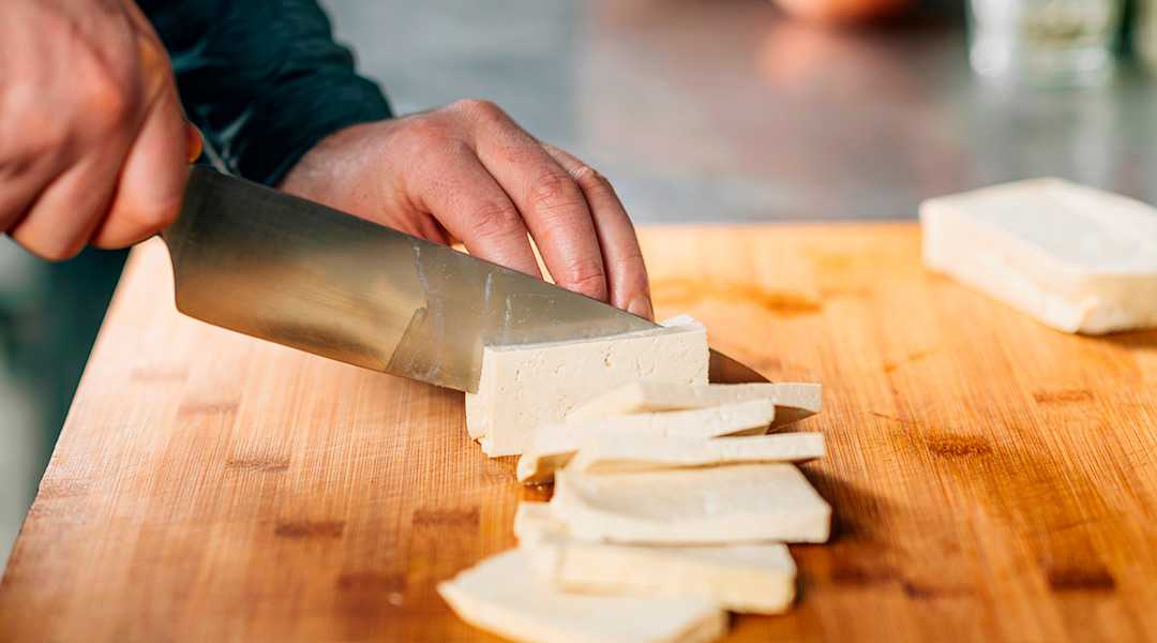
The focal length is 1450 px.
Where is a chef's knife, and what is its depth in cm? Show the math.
Location: (364, 287)
Edge pixels: (165, 240), (763, 379)
Size in pixels = sqrt((763 - 165)^2 + (379 - 240)^2) = 614 px
Real size: about 18.5 cm
Depth = focal length * real size / size in pixels = 1450 * 18.5 / 614 = 43.7 cm
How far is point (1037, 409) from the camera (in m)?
0.468
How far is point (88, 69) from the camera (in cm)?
35.7
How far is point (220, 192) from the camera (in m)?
0.423
